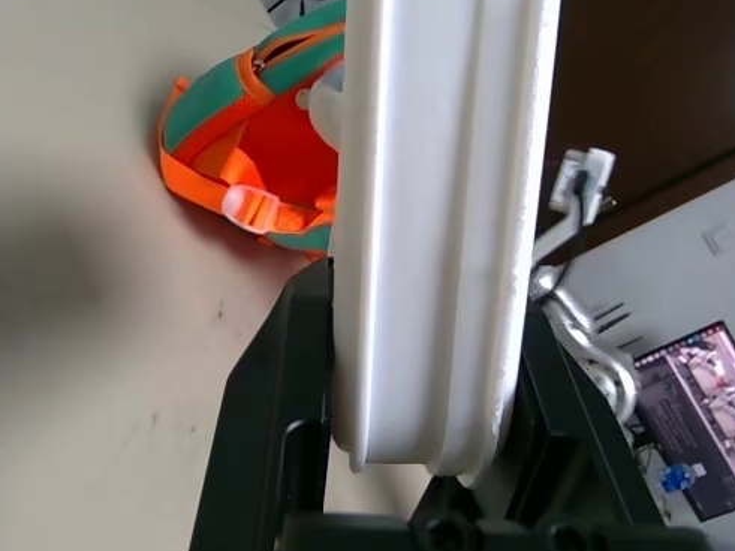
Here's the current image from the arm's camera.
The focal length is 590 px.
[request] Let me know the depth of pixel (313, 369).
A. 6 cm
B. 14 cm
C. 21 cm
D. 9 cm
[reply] D
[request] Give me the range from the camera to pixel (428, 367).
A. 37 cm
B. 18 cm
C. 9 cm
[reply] C
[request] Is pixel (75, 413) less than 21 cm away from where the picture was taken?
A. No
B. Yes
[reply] A
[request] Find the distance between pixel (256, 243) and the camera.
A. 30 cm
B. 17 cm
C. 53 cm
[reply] C
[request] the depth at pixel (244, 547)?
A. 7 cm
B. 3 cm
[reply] A
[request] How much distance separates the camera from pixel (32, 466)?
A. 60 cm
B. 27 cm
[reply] B
